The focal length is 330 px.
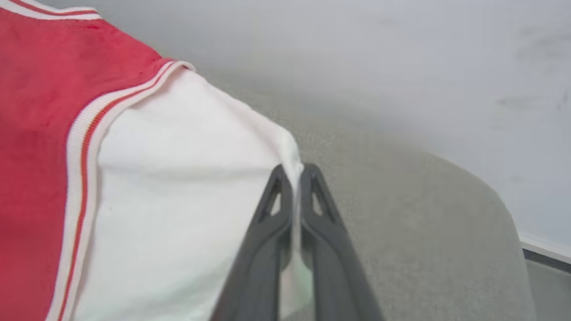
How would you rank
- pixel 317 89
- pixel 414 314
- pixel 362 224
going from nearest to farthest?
pixel 414 314, pixel 362 224, pixel 317 89

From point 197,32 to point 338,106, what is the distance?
249mm

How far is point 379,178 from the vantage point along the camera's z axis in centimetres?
34.4

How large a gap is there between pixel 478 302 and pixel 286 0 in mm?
401

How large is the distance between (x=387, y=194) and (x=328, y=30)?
23.8cm

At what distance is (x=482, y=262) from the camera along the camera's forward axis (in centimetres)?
31.3

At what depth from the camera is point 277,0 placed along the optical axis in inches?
16.41

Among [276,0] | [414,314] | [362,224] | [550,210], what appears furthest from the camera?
[550,210]

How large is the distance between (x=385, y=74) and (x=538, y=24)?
0.605 feet

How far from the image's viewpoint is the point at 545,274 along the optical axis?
2.375 ft

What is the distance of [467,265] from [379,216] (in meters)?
0.10

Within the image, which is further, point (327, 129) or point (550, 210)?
point (550, 210)

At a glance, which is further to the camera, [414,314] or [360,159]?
[360,159]

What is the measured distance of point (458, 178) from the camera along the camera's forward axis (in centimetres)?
38.1

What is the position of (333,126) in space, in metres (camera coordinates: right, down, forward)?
(0.057, -0.040, 0.378)

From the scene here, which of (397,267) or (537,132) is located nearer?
(397,267)

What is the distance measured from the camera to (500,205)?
37.8 cm

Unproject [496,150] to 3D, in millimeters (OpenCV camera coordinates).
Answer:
(340, -16, 505)

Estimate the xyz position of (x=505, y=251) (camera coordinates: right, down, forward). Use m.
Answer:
(0.233, 0.096, 0.331)

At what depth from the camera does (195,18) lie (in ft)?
1.55

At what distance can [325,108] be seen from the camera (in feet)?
1.76

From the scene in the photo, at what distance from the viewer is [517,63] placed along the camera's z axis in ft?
1.28

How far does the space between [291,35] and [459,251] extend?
0.34m
